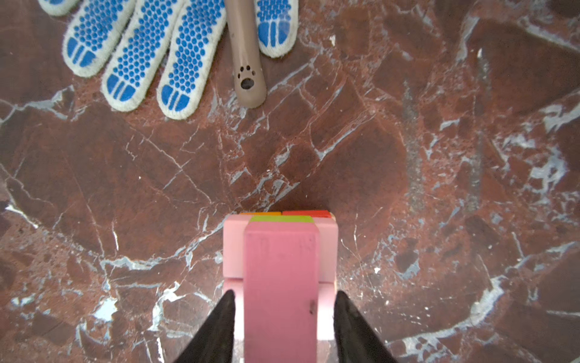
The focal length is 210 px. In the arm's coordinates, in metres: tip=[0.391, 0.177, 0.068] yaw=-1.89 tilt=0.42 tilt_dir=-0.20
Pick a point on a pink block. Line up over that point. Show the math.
Pink block: at (281, 246)
Spot straight below the gripper: (280, 300)
Offset right in the image ≈ 0.001 m
Offset up in the image ≈ 0.029 m
Image right, in the arm's axes = (cos(yaw), sin(yaw)) = (cos(-1.89), sin(-1.89)) = (-0.314, -0.949)
Image up, in the arm's axes = (-sin(yaw), cos(yaw)) = (0.949, -0.314)
Move = offset right × image right + offset up × image up = 0.001 × (-0.314, -0.949) + 0.029 × (0.949, -0.314) = (0.027, -0.010) m
Target = tip + move = (0.391, 0.177) + (0.027, -0.010) = (0.418, 0.167) m
Distance to move = √(0.027² + (-0.010)²) = 0.029 m
Lined up before the move (within 0.02 m)? 0.029 ≥ 0.02, so no
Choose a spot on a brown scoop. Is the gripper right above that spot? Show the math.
Brown scoop: at (248, 76)
Spot straight below the gripper: (280, 300)
Offset right in the image ≈ -0.024 m
Offset up in the image ≈ 0.113 m
Image right, in the arm's axes = (cos(yaw), sin(yaw)) = (cos(-1.89), sin(-1.89)) = (-0.314, -0.949)
Image up, in the arm's axes = (-sin(yaw), cos(yaw)) = (0.949, -0.314)
Move = offset right × image right + offset up × image up = -0.024 × (-0.314, -0.949) + 0.113 × (0.949, -0.314) = (0.115, -0.013) m
Target = tip + move = (0.391, 0.177) + (0.115, -0.013) = (0.506, 0.164) m
Distance to move = √(0.115² + (-0.013)²) = 0.116 m
Lined up (within 0.02 m)? 0.116 ≥ 0.02, so no
